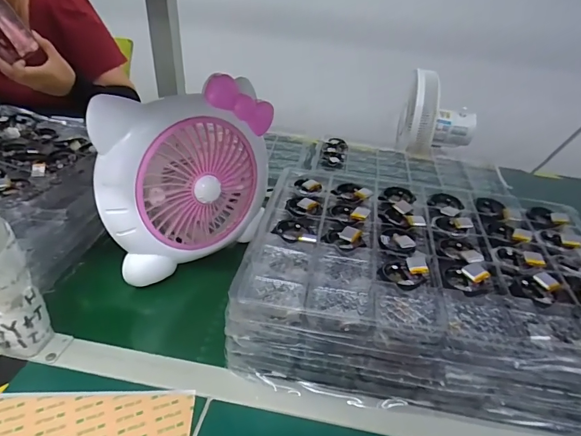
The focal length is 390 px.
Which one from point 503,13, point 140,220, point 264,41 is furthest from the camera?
point 264,41

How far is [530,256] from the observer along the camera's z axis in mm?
464

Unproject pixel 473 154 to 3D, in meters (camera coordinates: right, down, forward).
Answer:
(0.563, -0.193, 1.209)

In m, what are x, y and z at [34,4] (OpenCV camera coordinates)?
(-0.631, -0.521, 1.029)

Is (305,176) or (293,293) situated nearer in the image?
(293,293)

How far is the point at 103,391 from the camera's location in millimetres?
418

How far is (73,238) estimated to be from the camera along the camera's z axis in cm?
56.8

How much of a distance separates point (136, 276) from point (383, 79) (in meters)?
1.17

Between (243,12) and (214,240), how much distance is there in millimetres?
1217

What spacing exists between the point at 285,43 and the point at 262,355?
1391 millimetres

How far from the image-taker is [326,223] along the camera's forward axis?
0.52m

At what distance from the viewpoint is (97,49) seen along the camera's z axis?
40.61 inches

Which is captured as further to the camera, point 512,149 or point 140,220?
point 512,149

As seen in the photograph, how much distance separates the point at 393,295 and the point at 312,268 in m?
0.10

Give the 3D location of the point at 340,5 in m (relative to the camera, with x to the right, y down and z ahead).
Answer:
(0.173, -0.713, 1.386)

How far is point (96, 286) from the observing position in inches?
24.83

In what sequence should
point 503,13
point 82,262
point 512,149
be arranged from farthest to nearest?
1. point 512,149
2. point 503,13
3. point 82,262

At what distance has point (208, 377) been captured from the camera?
1.412ft

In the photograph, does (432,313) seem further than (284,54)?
No

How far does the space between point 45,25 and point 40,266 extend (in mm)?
798

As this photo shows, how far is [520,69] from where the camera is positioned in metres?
0.96

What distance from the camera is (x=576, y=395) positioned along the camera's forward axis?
0.37m

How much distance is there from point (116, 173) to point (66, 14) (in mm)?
693
